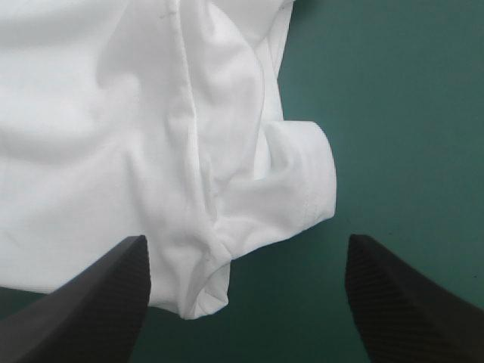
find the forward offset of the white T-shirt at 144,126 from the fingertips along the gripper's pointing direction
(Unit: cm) approximately 9.9 cm
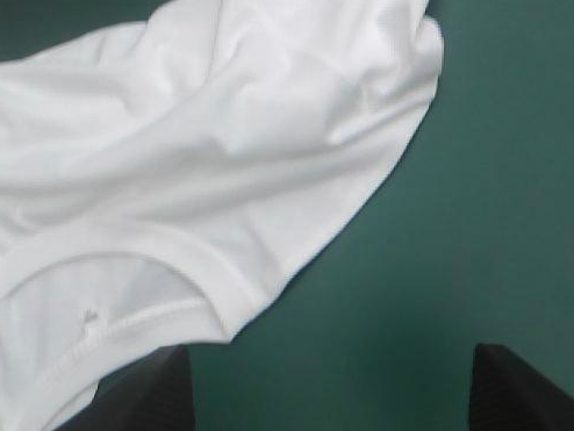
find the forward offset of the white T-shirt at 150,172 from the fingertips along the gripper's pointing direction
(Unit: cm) approximately 23.2 cm
